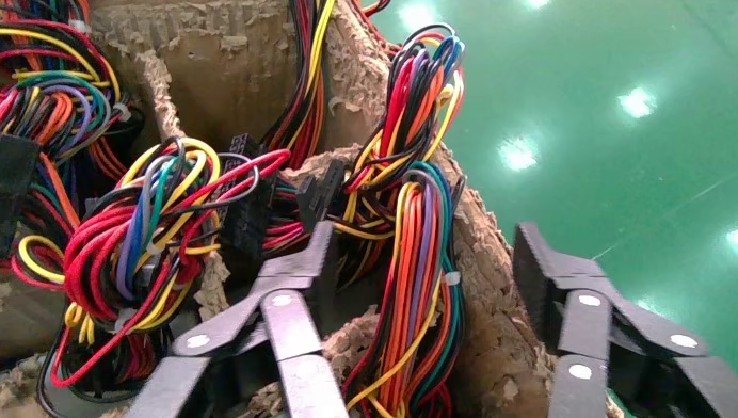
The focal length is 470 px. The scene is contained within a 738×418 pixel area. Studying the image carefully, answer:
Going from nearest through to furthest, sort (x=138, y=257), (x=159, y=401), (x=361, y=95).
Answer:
(x=159, y=401), (x=138, y=257), (x=361, y=95)

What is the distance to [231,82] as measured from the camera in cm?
24.6

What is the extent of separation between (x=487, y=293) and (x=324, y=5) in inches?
5.77

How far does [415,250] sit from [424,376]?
57mm

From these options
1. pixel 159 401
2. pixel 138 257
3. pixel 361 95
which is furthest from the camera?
pixel 361 95

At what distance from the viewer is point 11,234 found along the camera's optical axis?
0.161 meters

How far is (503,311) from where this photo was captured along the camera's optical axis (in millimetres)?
169

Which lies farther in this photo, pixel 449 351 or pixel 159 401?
pixel 449 351

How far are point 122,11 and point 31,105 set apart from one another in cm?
6.2

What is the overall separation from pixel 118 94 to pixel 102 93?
0.013 metres

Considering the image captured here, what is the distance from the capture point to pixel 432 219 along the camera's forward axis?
15.8 centimetres

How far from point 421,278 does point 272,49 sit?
0.493ft

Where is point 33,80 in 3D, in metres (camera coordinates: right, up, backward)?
(-0.120, 0.046, -0.174)

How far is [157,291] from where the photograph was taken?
14.4 cm

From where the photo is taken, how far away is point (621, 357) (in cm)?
9.8

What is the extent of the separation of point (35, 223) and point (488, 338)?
0.171 meters

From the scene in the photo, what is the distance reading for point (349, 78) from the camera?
0.211 metres

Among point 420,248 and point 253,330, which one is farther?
point 420,248

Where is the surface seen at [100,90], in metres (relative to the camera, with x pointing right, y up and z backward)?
(-0.106, 0.047, -0.192)

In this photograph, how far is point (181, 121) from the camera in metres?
0.247

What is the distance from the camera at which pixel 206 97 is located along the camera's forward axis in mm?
245

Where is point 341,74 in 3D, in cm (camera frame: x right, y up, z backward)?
(-1.2, 6.1, -21.4)

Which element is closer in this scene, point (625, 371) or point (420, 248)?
point (625, 371)
